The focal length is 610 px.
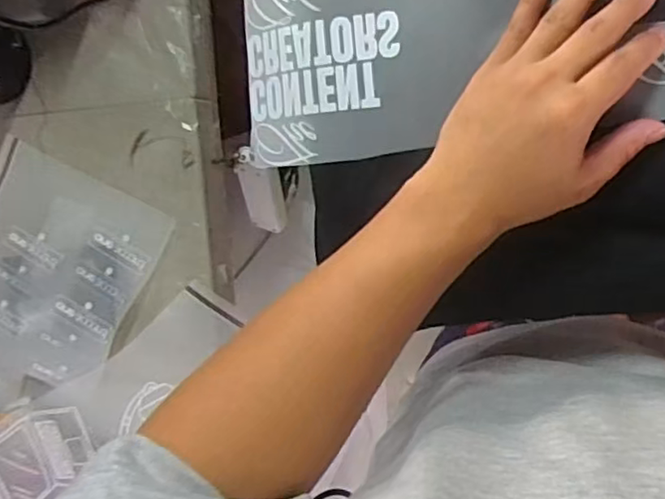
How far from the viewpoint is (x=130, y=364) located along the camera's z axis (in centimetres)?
66.2

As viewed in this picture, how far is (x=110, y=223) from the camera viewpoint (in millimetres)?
646

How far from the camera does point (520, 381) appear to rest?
0.386 metres

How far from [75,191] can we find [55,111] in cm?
8.2

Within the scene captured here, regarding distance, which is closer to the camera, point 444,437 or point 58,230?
point 444,437

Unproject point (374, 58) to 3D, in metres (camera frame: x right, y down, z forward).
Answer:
(0.029, -0.122, 0.380)

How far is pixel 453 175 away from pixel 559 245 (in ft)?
0.303

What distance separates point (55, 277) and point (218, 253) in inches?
6.32

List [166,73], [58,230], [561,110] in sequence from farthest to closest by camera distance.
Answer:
[58,230], [166,73], [561,110]

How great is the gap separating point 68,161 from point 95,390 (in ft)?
0.744

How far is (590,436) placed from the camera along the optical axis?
29.8cm

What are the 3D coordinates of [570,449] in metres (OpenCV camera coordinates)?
(0.119, 0.098, 0.293)

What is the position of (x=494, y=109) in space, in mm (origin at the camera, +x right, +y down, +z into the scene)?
(89, -76, 315)

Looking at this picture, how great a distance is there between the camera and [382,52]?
0.378m

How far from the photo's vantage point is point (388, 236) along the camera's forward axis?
32.6 centimetres

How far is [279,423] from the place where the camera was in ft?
0.990

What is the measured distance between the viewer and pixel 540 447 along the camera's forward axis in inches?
11.96

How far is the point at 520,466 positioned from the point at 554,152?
0.157m

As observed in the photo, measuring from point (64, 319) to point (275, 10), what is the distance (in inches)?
15.64

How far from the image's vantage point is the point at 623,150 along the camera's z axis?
0.314 meters

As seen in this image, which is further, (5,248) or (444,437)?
(5,248)

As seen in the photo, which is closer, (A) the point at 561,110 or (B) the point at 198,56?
(A) the point at 561,110

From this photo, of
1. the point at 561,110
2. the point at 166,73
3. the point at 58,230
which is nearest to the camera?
the point at 561,110
